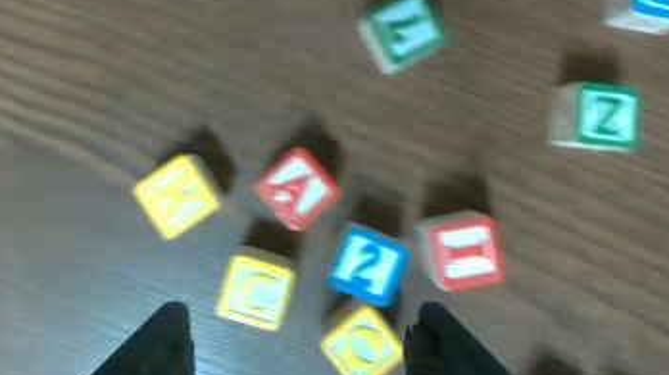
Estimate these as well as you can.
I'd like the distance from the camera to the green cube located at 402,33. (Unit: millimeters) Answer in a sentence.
The distance from the camera to the green cube located at 402,33 is 301 mm.
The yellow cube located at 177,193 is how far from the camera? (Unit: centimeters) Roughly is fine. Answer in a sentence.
The camera sees the yellow cube located at 177,193 at a depth of 30 cm.
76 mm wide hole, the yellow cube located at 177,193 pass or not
Yes.
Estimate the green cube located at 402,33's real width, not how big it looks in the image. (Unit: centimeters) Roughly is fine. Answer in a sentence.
Side to side, the width of the green cube located at 402,33 is about 4 cm.
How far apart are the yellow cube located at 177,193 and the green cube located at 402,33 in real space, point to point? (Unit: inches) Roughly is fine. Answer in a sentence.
The Euclidean distance from the yellow cube located at 177,193 to the green cube located at 402,33 measures 5 in.
